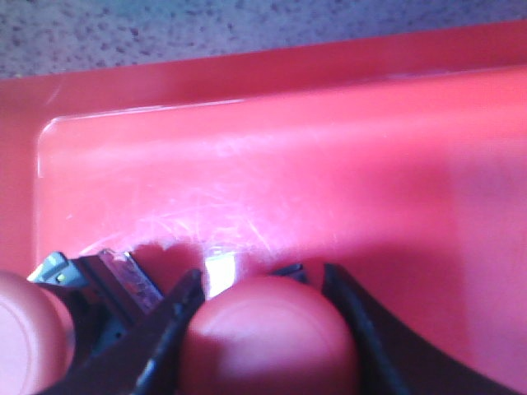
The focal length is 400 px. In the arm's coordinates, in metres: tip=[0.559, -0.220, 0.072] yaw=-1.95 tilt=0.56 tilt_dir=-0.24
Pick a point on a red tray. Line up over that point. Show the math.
Red tray: at (370, 155)
Spot straight below the gripper: (271, 299)
Offset right in the image ~ 0.038 m
Offset up in the image ~ 0.052 m
Image right, in the arm's axes = (cos(yaw), sin(yaw)) = (cos(-1.95), sin(-1.95)) = (-0.370, -0.929)
Image up, in the arm's axes = (-sin(yaw), cos(yaw)) = (0.929, -0.370)
Move = offset right * image right + offset up * image up = 0.038 * (-0.370, -0.929) + 0.052 * (0.929, -0.370) = (0.034, -0.055) m
Goal = tip + move = (0.559, -0.220) + (0.034, -0.055) = (0.593, -0.275) m
Distance to move = sqrt(0.034**2 + (-0.055)**2) = 0.065 m
Lined up before moving (within 0.02 m)? 0.065 >= 0.02, so no
